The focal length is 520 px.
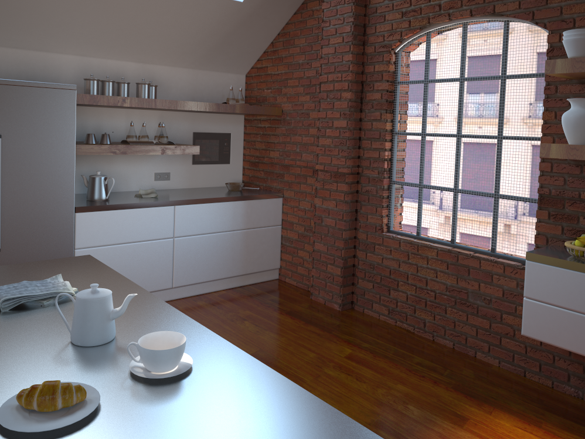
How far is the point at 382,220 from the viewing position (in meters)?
4.18

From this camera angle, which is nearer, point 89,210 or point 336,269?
point 89,210

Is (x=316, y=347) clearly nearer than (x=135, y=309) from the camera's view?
No

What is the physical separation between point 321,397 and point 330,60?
2.63 m

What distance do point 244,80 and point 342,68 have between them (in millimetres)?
1615

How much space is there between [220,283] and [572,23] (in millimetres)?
3467

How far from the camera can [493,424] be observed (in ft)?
9.40

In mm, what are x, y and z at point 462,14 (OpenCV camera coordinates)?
(1182, -1409, 3427)

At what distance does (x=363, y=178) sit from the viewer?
4286 mm

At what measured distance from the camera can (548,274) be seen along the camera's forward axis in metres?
2.86

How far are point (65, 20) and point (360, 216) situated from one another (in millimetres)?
2852

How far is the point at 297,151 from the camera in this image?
16.1 feet

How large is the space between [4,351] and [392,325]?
3209mm

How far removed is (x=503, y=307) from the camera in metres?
3.46

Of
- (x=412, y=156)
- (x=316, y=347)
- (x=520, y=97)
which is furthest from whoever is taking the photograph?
(x=412, y=156)

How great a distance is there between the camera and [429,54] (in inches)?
149

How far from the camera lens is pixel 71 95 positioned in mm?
3687

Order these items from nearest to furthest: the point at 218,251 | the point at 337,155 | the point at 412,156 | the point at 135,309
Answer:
1. the point at 135,309
2. the point at 337,155
3. the point at 218,251
4. the point at 412,156

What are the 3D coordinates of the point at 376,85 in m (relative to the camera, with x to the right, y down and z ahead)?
(0.68, -1.08, 4.08)

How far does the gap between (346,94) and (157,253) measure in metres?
2.05

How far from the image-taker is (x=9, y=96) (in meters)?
3.44

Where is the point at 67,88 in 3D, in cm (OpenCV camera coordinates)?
(-164, -95, 366)

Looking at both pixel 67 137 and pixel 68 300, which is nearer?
pixel 68 300
